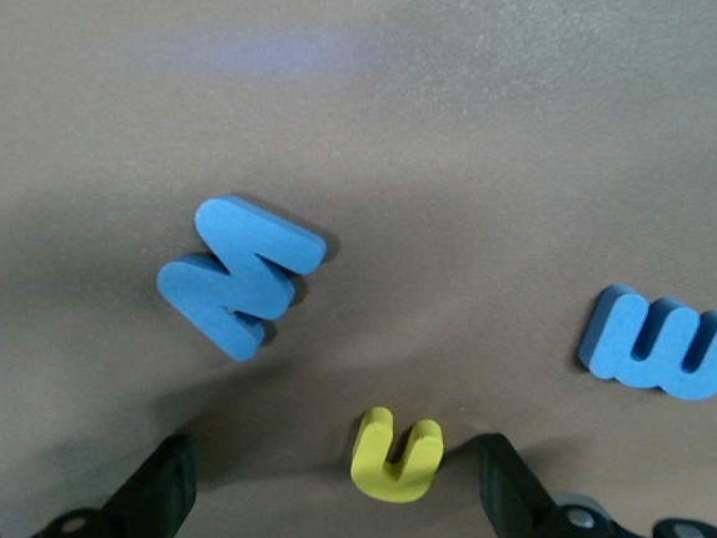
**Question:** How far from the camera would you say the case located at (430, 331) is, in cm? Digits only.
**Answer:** Case not visible.

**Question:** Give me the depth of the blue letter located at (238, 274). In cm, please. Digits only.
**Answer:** 12.1

